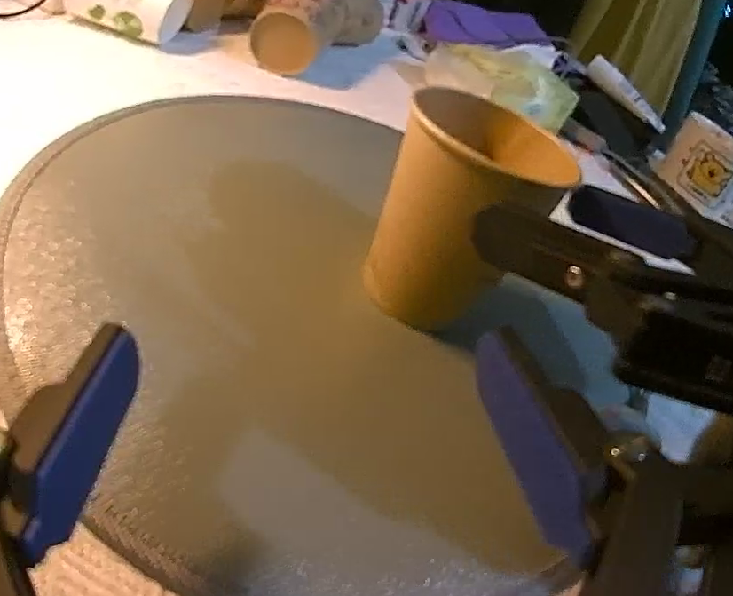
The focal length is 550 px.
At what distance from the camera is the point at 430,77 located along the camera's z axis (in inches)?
17.97

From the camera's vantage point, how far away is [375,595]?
140mm

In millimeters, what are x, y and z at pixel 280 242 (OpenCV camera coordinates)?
(-37, -24, 234)

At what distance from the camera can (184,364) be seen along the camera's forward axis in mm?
171

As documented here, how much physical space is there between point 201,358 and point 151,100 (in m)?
0.186

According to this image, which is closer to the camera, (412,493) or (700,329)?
(700,329)

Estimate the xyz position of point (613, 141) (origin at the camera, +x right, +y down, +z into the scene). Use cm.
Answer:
(26.0, -14.9, 50.7)

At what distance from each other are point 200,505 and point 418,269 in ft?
0.379

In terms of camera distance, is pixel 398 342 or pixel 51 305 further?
pixel 398 342

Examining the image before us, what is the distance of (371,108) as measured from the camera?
384 millimetres

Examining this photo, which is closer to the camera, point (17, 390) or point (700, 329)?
point (700, 329)

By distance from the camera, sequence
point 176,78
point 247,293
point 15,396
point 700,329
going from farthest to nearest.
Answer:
point 176,78
point 247,293
point 15,396
point 700,329

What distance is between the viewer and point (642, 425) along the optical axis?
222 millimetres

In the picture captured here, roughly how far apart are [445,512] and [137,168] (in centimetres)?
19.6

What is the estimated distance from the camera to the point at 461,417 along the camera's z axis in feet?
0.659

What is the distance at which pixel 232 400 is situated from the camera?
16.9 centimetres

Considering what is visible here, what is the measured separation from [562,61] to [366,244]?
529mm

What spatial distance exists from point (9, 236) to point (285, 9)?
0.263 meters

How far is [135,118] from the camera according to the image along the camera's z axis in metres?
0.259

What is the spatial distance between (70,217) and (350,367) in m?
0.125

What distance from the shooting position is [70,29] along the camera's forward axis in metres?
0.312

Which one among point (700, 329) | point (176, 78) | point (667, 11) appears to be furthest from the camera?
point (667, 11)

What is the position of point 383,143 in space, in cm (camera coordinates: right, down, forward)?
(1.2, -9.9, 34.0)
